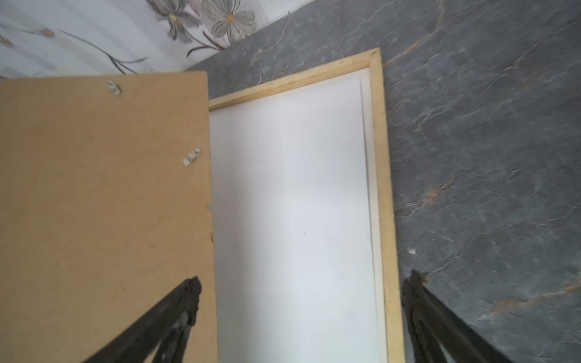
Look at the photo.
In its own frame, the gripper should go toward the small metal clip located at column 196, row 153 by 11cm left and 1cm up.
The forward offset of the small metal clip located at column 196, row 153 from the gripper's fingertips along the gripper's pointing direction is 15cm.
